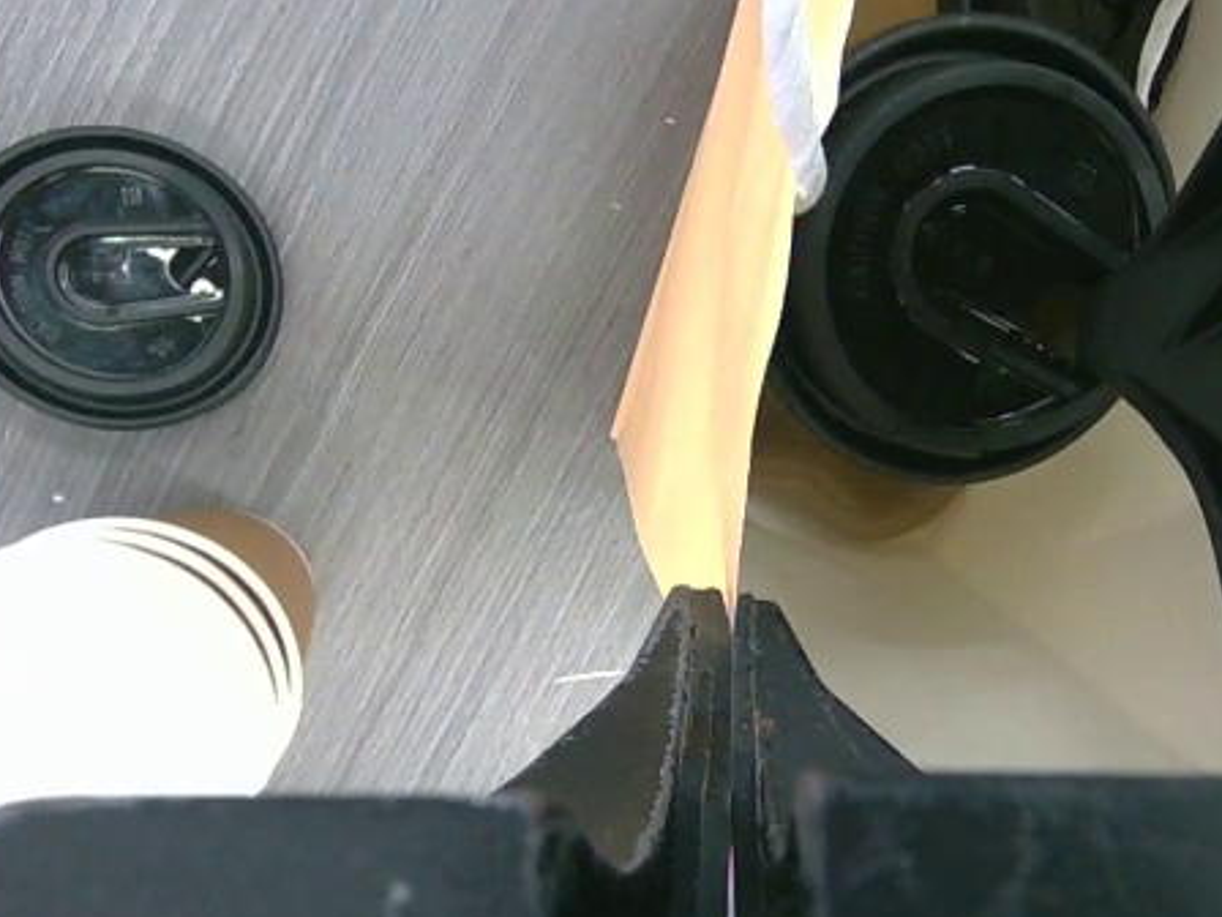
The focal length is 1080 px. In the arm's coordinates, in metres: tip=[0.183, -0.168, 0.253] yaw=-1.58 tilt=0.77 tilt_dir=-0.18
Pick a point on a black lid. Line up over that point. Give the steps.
Black lid: pixel (107, 271)
Where the gripper would land: (618, 450)
Error right in the image ~ -0.148 m
Error up in the image ~ 0.058 m
Image right, in the arm's axes = (cos(yaw), sin(yaw)) = (cos(-1.58), sin(-1.58)) = (-0.009, -1.000)
Image up, in the arm's axes = (-sin(yaw), cos(yaw)) = (1.000, -0.009)
Move = error right * image right + error up * image up = -0.148 * (-0.009, -1.000) + 0.058 * (1.000, -0.009) = (0.059, 0.147) m
New position = tip + move = (0.183, -0.168) + (0.059, 0.147) = (0.242, -0.021) m
Length of the move = sqrt(0.059**2 + 0.147**2) = 0.158 m
Lined up before the move (within 0.02 m)? 0.158 >= 0.02, so no
